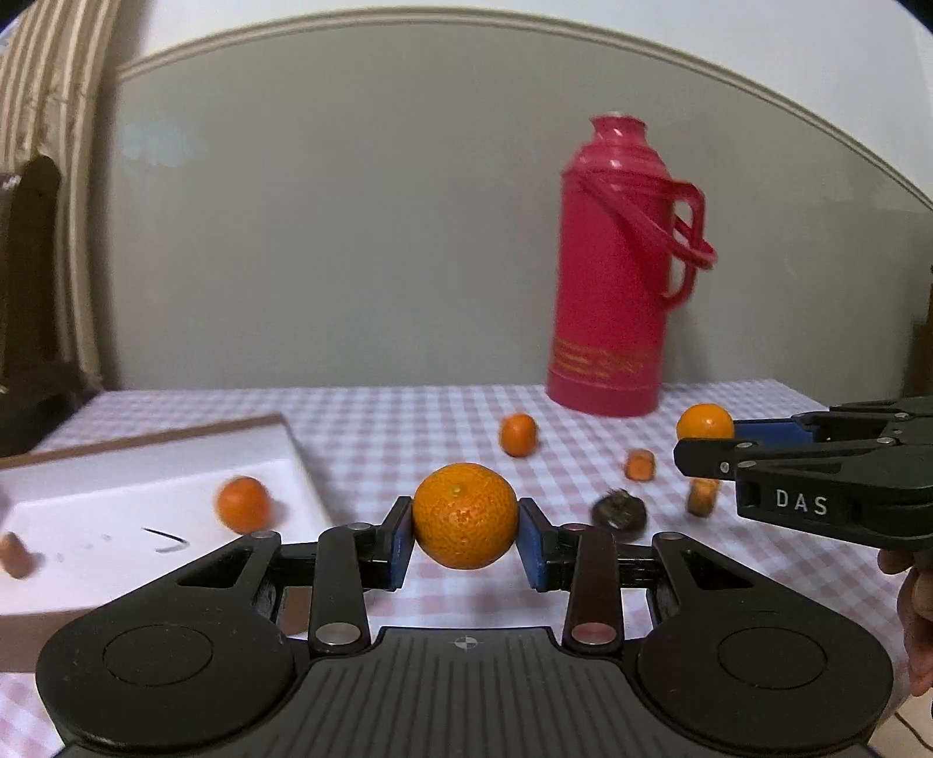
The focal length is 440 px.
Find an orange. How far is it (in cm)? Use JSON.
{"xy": [465, 509], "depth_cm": 13.0}
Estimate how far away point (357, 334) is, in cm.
58.0
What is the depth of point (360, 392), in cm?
54.5
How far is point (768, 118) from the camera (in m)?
0.513
